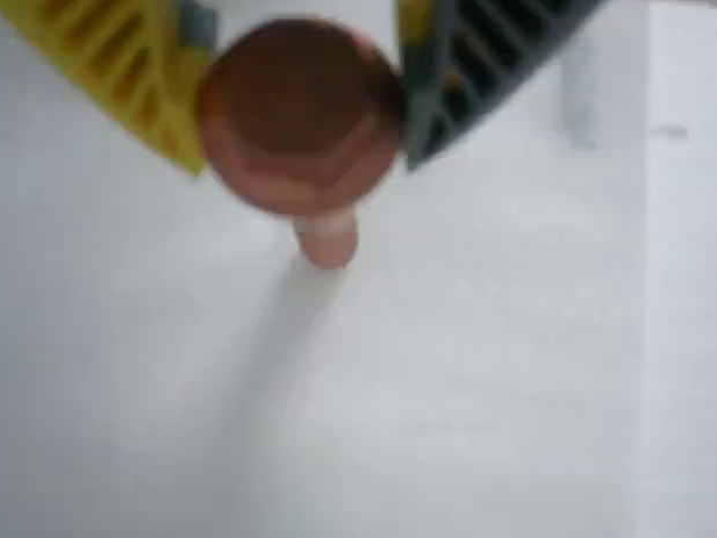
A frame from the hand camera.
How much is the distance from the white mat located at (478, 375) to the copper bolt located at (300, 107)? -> 148 millimetres
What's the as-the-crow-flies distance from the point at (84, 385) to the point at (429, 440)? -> 137 millimetres
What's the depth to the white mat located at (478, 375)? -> 202 millimetres
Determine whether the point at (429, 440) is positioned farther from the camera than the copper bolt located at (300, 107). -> yes
